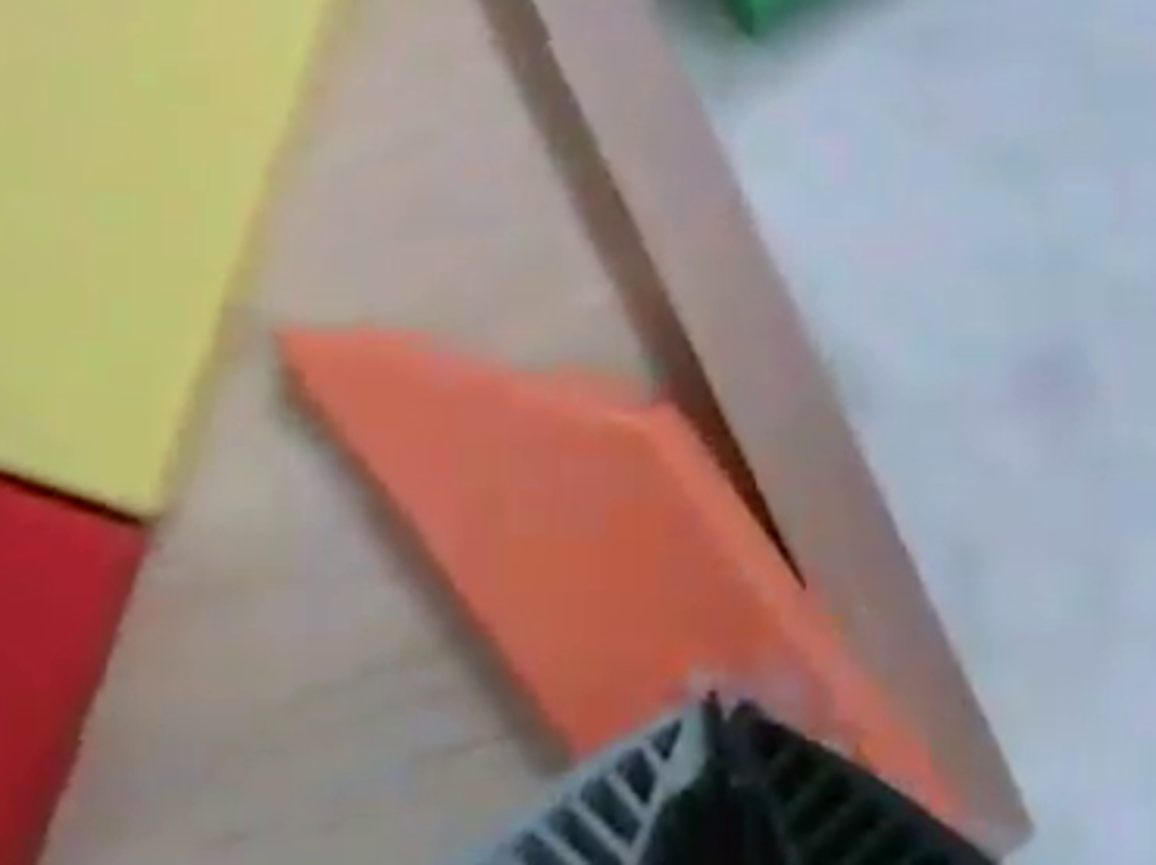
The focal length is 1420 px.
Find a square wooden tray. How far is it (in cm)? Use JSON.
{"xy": [682, 213], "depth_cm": 12.5}
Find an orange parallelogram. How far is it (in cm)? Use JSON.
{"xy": [570, 554], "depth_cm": 12.7}
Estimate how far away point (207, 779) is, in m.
0.128
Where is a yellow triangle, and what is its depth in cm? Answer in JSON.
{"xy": [89, 148], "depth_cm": 11.7}
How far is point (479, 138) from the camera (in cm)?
12.4
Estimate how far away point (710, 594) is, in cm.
12.8
